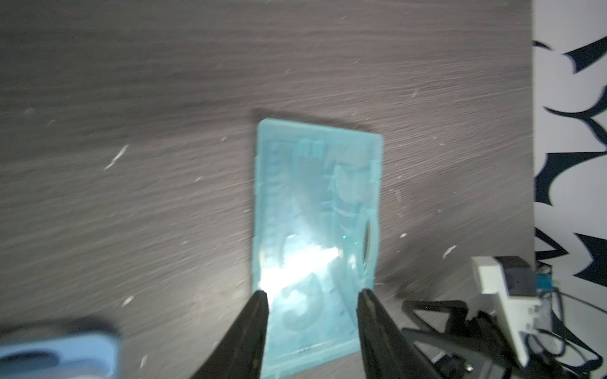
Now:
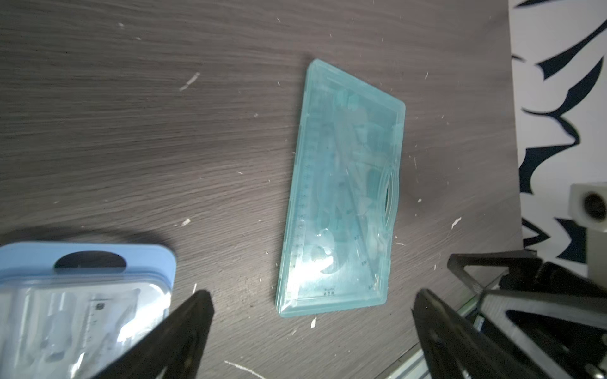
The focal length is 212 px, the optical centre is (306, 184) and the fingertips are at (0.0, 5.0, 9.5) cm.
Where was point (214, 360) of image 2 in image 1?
out of view
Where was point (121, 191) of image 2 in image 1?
[53, 282]
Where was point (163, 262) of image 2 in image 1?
[101, 350]
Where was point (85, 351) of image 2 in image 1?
out of view
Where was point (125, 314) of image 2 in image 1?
out of view
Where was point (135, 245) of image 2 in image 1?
[70, 337]
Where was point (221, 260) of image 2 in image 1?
[172, 330]
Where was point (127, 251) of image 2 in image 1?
[62, 345]
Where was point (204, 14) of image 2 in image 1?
[126, 78]
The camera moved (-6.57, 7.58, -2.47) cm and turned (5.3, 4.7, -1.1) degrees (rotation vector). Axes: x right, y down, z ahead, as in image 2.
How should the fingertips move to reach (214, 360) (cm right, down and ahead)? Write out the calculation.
Same point in image 1: out of view, so can't triangulate
Depth by eye ≈ 19.6 cm
Right of the camera ≈ -8.5 cm
Down from the camera ≈ 15.3 cm
From the fingertips = (right, down, depth) - fingertips = (-8.5, 15.3, 19.6) - (0.0, 5.0, 9.5) = (-8.5, 10.3, 10.1) cm
Between the fingers? no
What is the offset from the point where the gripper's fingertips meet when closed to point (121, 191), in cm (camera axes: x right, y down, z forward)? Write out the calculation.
Same point in image 1: (53, 282)
Lens distortion: small
Without the rotation = (53, 282) rotated by (-5.3, -4.7, 1.1) degrees = (-12, 314)
Shift in x = -12 - 121 = -133 px
Pixels from centre = -12 - 306 = -318 px
Depth = (focal length · move right - pixels from centre · move ahead) / shift = (212 · (-6.57) - (-318) · (-2.47)) / (-133) = (-1392.84 - 785.46) / (-133) = -2178.3 / (-133) = 16.4 cm
Right of the camera = (x - centre x) · depth / focal length = (121 - 306) · 16.4 / 212 = -14.3 cm
Down from the camera = (y - centre y) · depth / focal length = (191 - 184) · 16.4 / 212 = 0.5 cm
From the fingertips = (right, down, depth) - fingertips = (-14.3, 0.5, 16.4) - (0.0, 5.0, 9.5) = (-14.3, -4.5, 6.9) cm
Between the fingers? no
